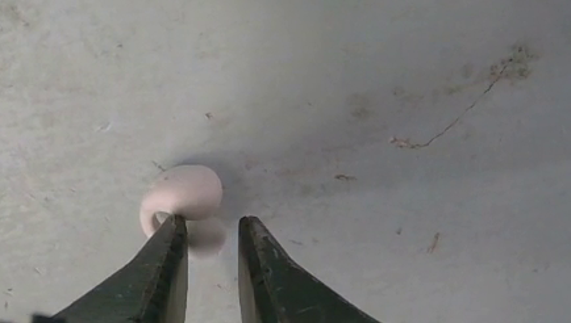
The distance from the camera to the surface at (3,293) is 6 inches.
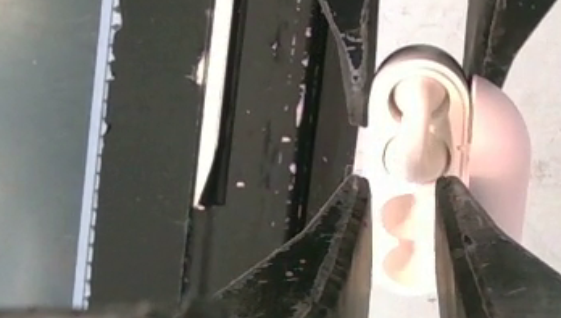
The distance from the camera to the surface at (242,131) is 17 inches.
